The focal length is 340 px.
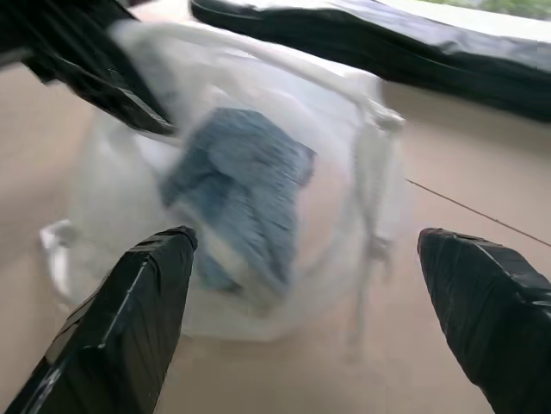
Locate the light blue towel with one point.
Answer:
[237, 185]

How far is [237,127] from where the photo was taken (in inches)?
5.20

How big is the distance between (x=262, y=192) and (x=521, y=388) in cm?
9.6

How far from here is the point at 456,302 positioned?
79mm

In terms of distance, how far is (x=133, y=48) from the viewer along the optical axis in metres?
0.132

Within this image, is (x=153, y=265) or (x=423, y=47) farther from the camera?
(x=423, y=47)

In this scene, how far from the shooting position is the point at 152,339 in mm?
68

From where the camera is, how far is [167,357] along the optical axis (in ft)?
0.252

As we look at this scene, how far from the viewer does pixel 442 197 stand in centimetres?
23.0

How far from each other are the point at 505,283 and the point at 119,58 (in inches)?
5.60

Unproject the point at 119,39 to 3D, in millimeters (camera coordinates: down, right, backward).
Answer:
(-64, -59, -131)

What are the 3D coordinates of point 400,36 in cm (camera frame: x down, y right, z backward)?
(-18.1, 13.7, -36.3)

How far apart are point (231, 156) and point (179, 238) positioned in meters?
0.055

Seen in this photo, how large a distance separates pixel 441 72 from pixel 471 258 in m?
0.347

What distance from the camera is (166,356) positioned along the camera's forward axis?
7.6cm

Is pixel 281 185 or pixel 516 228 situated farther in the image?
pixel 516 228

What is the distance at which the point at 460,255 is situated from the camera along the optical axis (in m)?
0.081

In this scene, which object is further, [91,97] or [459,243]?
[91,97]
